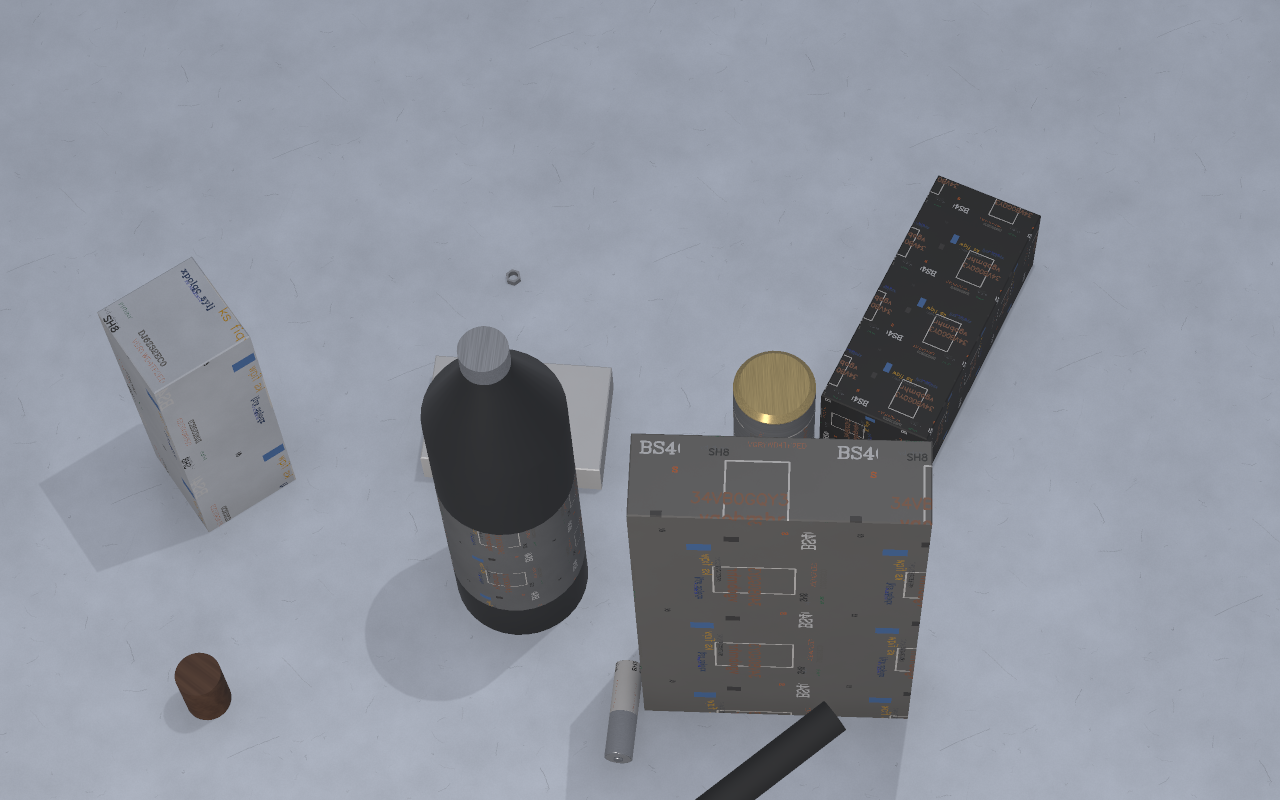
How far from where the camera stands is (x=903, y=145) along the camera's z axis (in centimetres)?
205.0

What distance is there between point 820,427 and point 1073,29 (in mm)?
390

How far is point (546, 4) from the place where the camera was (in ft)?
6.95

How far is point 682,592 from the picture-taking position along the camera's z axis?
66.24 inches

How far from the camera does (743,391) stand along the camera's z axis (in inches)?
71.20

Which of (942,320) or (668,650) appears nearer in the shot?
(668,650)

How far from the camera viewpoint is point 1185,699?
184.3 cm

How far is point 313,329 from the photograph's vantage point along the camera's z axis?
6.548 feet

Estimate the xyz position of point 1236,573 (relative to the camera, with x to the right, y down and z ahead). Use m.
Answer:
(0.395, 0.115, 1.883)

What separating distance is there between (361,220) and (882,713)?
525 millimetres

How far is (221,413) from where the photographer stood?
1.81m

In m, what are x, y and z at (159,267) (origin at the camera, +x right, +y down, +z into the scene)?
(-0.342, -0.094, 2.024)

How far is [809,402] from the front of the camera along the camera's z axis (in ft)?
5.92

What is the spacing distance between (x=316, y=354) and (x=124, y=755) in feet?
1.03

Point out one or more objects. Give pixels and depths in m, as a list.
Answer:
- battery [623,712]: 1.833 m

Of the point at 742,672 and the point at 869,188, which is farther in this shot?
the point at 869,188

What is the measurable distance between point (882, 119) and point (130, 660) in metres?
0.66

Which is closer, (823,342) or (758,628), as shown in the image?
(758,628)
